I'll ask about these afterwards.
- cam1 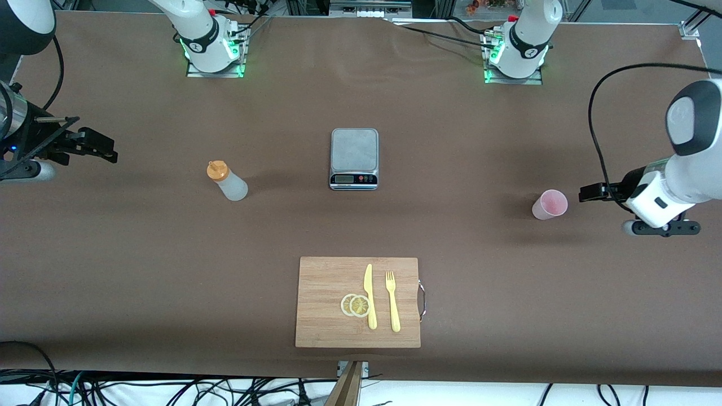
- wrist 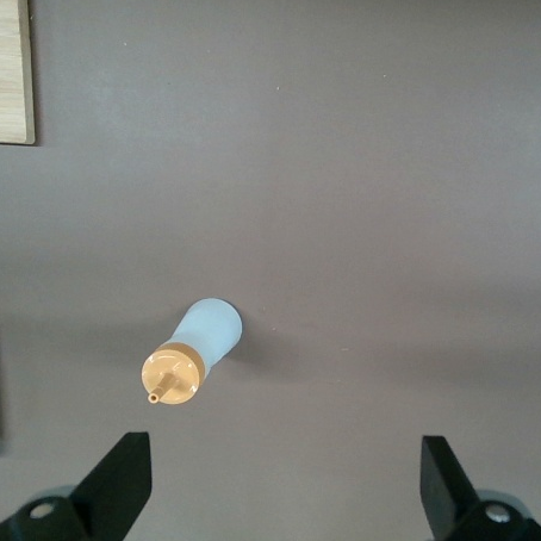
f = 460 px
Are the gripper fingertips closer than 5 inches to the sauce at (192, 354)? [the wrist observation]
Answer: Nope.
